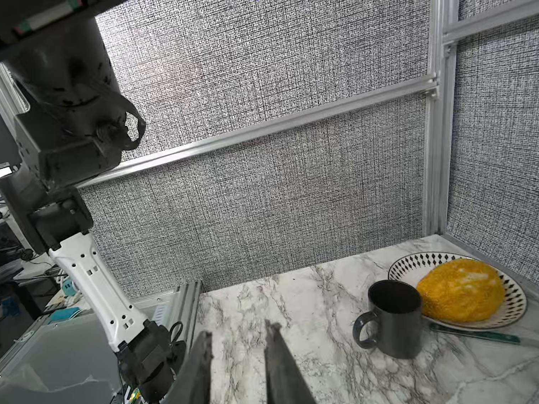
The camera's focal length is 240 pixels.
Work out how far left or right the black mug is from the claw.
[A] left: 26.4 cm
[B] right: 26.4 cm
[B] right: 26.4 cm
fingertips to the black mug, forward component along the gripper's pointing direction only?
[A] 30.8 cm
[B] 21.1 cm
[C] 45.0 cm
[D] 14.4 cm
[B] 21.1 cm
